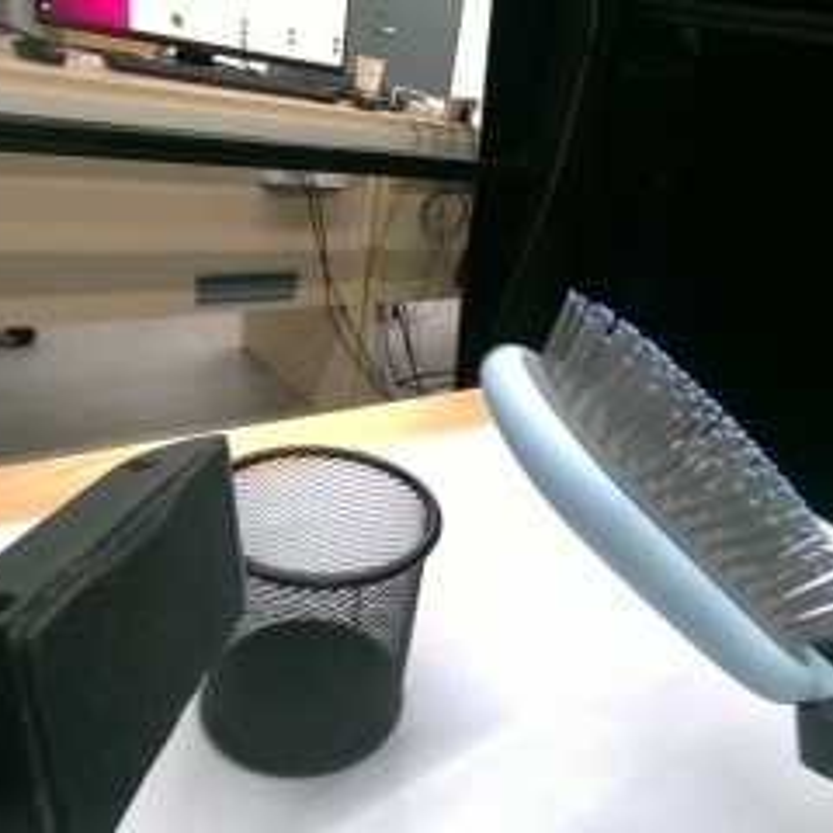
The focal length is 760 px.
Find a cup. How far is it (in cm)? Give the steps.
Location: (338, 511)
Endpoints: (296, 774), (343, 451)
Size in the image = √((343 - 296)² + (774 - 451)²) = 326 px
Physical size ≈ 12.4 cm
Depth = focal length × physical size / size in the image = 760 × 12.4 / 326 = 28.9 cm
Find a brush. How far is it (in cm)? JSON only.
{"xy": [643, 463], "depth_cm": 16.9}
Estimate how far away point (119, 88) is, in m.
1.22
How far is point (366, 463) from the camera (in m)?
0.31
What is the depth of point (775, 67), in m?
1.27
